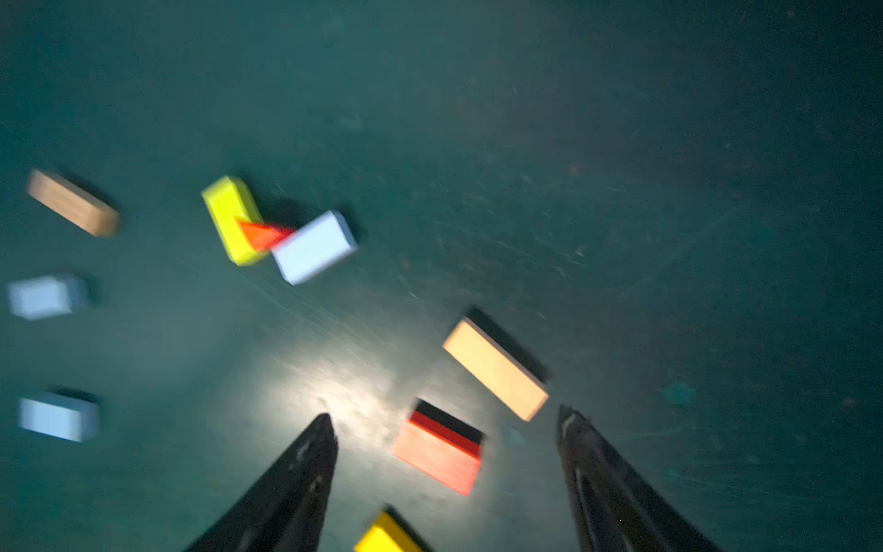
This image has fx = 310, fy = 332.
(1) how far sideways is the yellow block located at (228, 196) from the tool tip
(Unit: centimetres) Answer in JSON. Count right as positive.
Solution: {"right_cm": -18}
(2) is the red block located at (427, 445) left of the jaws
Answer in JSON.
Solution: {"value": true}
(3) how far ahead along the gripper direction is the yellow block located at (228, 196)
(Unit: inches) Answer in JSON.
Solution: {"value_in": 8}
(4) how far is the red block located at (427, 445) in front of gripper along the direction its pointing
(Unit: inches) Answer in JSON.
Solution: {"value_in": 4}
